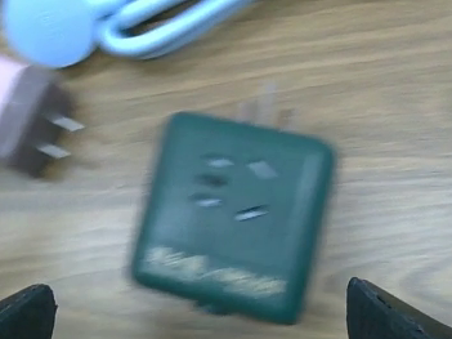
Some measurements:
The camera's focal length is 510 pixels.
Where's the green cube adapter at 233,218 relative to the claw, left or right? Right
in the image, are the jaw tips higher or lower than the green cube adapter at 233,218 Lower
